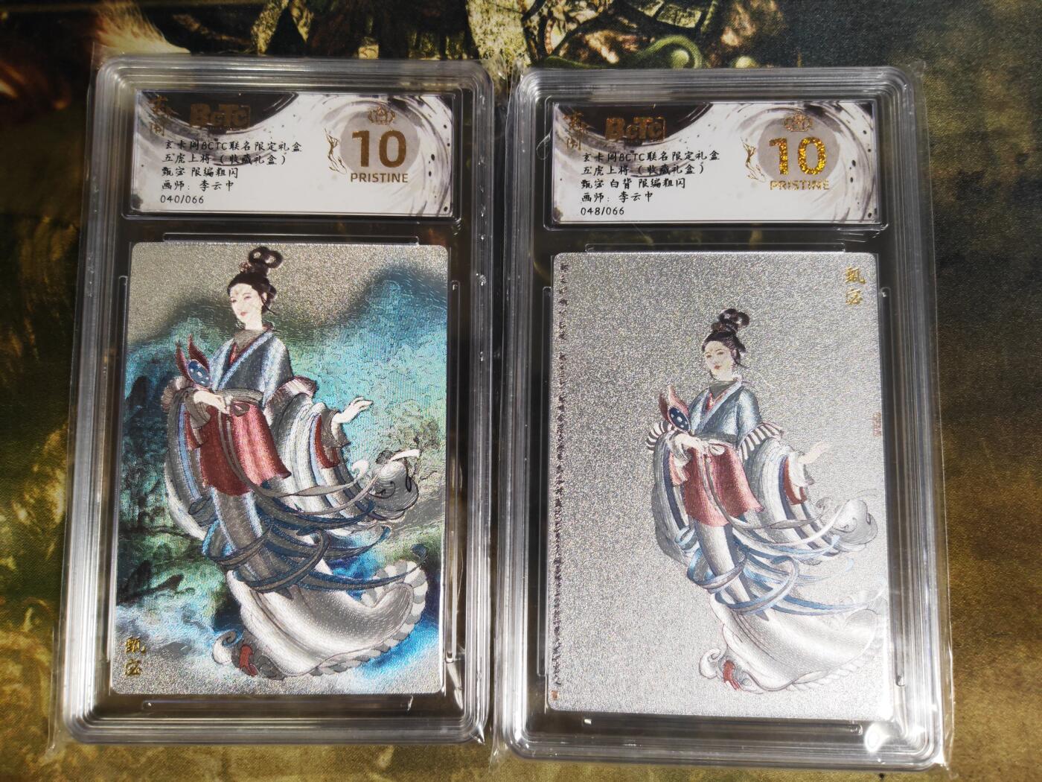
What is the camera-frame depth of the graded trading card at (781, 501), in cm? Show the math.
Edges: (722, 251), (722, 717)
Real size parallel to the image plane: about 8.9 cm
Apparent size = 717 - 251 = 466 px
Focal length: about 810 px
Distance from the camera = focal length * real size / apparent size = 810 * 8.9 / 466 = 15.5 cm
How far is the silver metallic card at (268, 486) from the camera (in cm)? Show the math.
Edges: (279, 243), (279, 693)
Real size parallel to the image plane: about 8.8 cm
Apparent size = 693 - 243 = 450 px
Distance from the camera = focal length * real size / apparent size = 810 * 8.8 / 450 = 15.8 cm
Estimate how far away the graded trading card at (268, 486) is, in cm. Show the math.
Edges: (280, 243), (280, 694)
Real size parallel to the image plane: about 8.9 cm
Apparent size = 694 - 243 = 451 px
Distance from the camera = focal length * real size / apparent size = 810 * 8.9 / 451 = 16.0 cm
